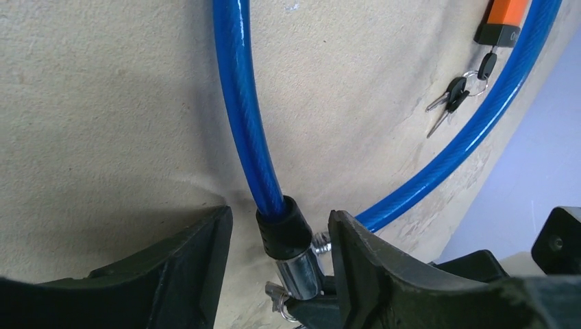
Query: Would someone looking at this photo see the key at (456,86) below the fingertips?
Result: No.
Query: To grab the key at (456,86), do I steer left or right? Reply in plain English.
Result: From what I can see, right.
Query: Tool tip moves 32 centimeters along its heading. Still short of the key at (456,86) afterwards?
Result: no
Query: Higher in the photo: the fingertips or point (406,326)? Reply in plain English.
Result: In the photo, the fingertips appear higher than point (406,326).
